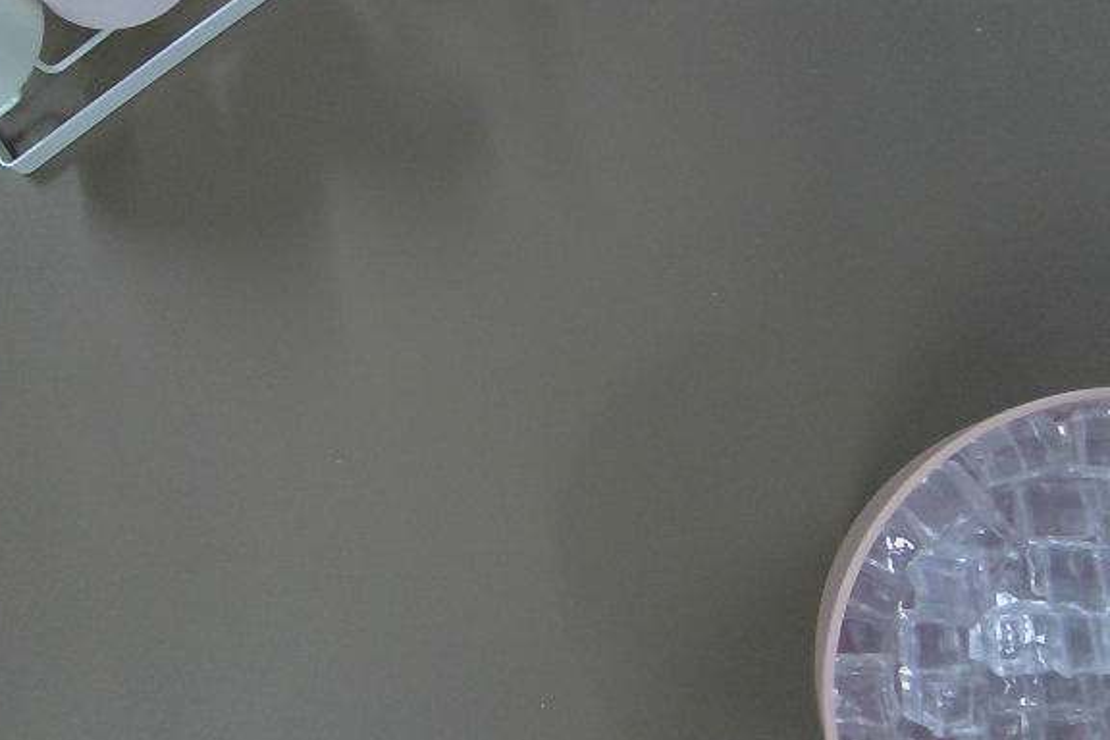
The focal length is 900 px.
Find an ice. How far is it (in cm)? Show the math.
Location: (868, 704)
Opposite edges: (867, 656), (867, 731)
Size in the image = 731 - 656 = 75 px
Physical size ≈ 2.7 cm
Depth = focal length × physical size / size in the image = 900 × 2.7 / 75 = 32.4 cm
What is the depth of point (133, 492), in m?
0.409
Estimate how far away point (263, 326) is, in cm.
41.2
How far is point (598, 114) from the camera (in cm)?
40.9
